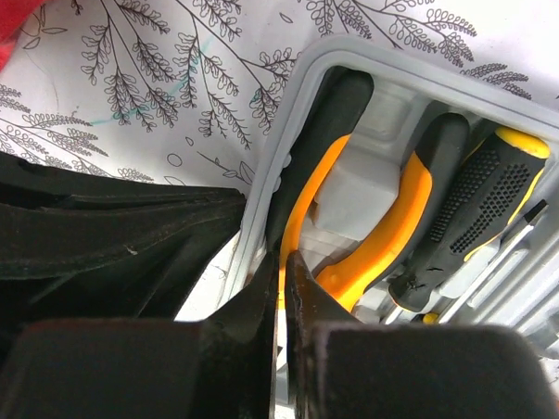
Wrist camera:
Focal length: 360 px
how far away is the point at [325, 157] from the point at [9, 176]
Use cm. Around 8.9 centimeters, point to point.
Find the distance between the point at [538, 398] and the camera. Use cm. Maybe 3.0 centimeters.
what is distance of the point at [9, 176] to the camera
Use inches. It's 3.5 inches away.
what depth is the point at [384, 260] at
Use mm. Depth: 142 millimeters.
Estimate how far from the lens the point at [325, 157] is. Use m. Its depth is about 0.122 meters.
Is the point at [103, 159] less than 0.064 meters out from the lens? No.
